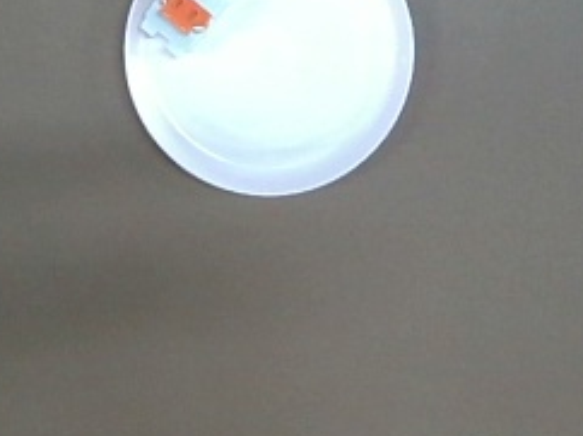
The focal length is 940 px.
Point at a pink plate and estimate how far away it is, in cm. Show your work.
Location: (304, 145)
Edge pixels: (124, 51), (415, 51)
Size in pixels = 415 - 124 = 291 px
Actual size ≈ 18.7 cm
Distance from the camera = focal length × actual size / size in pixels = 940 × 18.7 / 291 = 60.4 cm
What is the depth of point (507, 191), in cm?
61.9
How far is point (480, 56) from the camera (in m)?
0.610
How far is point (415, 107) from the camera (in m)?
0.614
